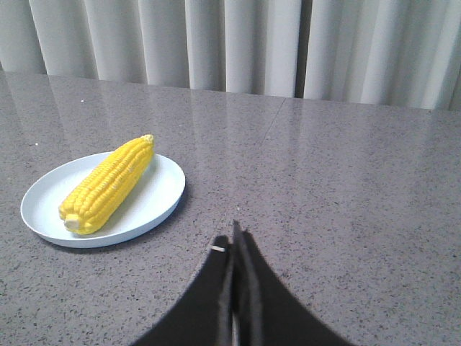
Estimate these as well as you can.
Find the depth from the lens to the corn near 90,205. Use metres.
I'd say 0.360 m.

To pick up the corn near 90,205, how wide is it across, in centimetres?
Best guess: 4.6 cm.

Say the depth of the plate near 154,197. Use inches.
Roughly 17.1 in from the viewpoint.

